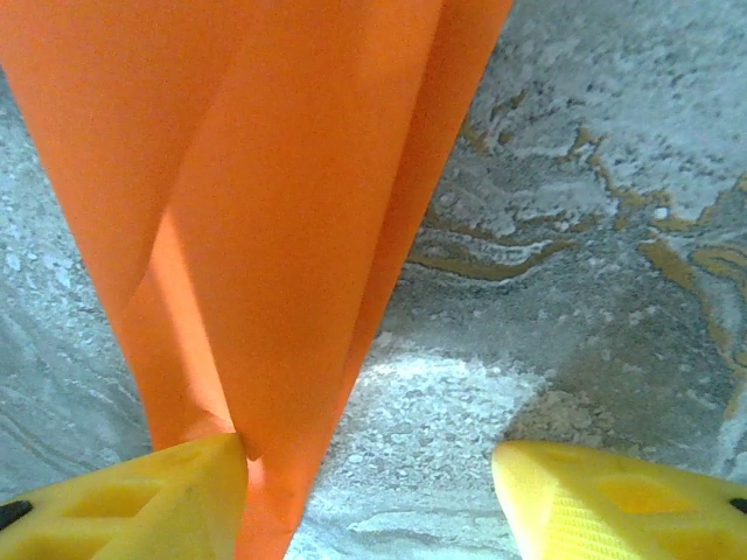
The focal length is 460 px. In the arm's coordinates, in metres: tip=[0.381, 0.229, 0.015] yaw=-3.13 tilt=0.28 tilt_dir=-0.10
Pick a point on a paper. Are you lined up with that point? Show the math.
Paper: at (258, 233)
Spot straight below the gripper: (384, 442)
Gap right in the picture: about -0.020 m
Gap up in the picture: about 0.046 m
Picture right, in the arm's axes = (cos(yaw), sin(yaw)) = (cos(-3.13), sin(-3.13)) = (-1.000, -0.012)
Picture up, in the arm's axes = (-sin(yaw), cos(yaw)) = (0.012, -1.000)
Move = gap right * picture right + gap up * picture up = -0.020 * (-1.000, -0.012) + 0.046 * (0.012, -1.000) = (0.021, -0.046) m
Target = tip + move = (0.381, 0.229) + (0.021, -0.046) = (0.402, 0.183) m
Length of the move = sqrt(0.021^2 + (-0.046)^2) = 0.051 m
Lined up (within 0.02 m)? 0.051 >= 0.02, so no
